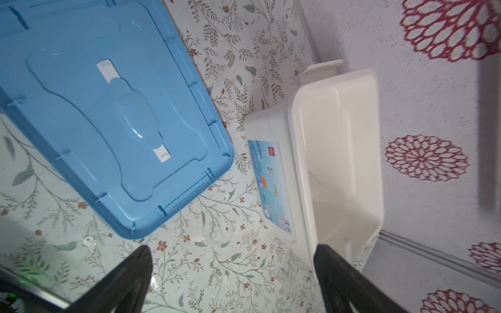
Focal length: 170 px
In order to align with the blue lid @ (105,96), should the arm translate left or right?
Left
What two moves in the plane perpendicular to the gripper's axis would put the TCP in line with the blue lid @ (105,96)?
19.2 cm to the left / 4.3 cm up
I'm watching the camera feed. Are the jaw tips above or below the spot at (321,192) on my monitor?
Below
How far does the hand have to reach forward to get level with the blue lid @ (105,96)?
21.5 cm
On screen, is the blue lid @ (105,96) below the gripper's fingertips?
No
